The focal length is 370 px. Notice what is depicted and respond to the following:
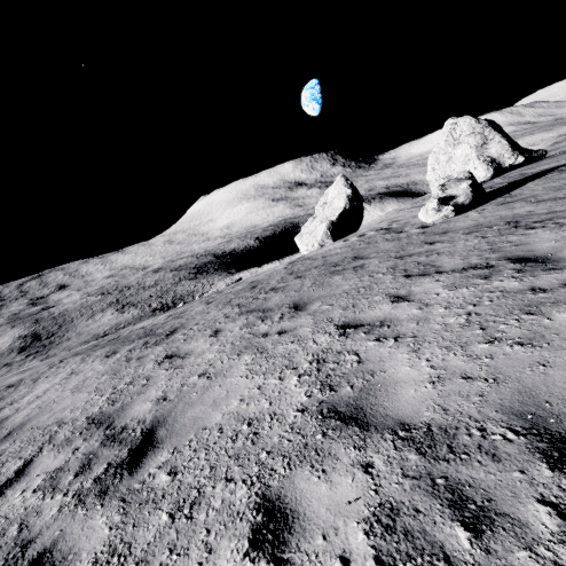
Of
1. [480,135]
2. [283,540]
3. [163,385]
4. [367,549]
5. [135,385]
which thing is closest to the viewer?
[367,549]

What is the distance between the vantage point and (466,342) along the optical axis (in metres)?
3.78

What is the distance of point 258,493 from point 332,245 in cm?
1505

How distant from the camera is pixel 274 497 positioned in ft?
8.93

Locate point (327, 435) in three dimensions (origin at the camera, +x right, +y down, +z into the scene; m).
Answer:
(0.38, 1.31, 3.18)

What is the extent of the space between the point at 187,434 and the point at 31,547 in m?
1.55

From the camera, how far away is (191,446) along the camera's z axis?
389 centimetres

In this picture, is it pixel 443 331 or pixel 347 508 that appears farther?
pixel 443 331

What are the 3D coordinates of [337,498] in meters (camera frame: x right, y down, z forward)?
(0.36, 1.44, 2.49)

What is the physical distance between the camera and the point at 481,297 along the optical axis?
4721mm

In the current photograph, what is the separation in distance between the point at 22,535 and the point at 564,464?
443 cm

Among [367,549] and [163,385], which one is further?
[163,385]

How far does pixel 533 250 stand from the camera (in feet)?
18.9

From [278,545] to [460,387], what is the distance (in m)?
1.86

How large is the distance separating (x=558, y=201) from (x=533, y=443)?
29.1ft

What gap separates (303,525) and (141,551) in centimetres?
125

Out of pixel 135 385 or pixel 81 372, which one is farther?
pixel 81 372

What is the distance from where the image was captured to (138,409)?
216 inches

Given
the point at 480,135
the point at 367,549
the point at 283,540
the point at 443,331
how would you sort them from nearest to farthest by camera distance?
the point at 367,549 < the point at 283,540 < the point at 443,331 < the point at 480,135

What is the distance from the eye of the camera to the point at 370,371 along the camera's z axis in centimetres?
393

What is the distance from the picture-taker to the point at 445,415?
2.86 m

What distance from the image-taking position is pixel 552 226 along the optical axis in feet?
22.2

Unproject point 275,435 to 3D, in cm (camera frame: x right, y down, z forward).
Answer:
(-7, 143, 348)
